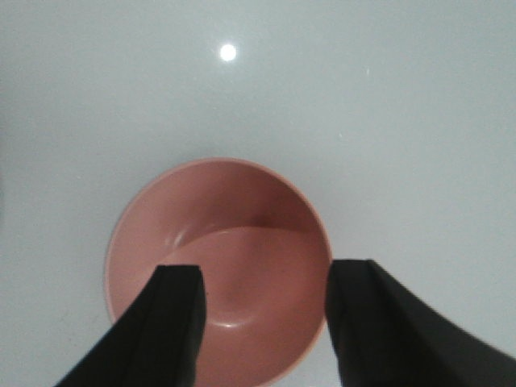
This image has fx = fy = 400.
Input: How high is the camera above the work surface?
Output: 29.4 cm.
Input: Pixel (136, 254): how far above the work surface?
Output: 2.6 cm.
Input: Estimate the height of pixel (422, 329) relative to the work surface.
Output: 21.4 cm.
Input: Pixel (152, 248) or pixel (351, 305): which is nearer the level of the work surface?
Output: Pixel (152, 248).
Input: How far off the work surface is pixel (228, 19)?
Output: 0.0 cm.
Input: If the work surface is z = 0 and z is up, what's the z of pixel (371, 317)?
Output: 20.0 cm.
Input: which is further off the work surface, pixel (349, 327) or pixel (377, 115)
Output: Pixel (349, 327).
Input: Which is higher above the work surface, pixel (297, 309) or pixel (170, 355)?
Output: Pixel (170, 355).
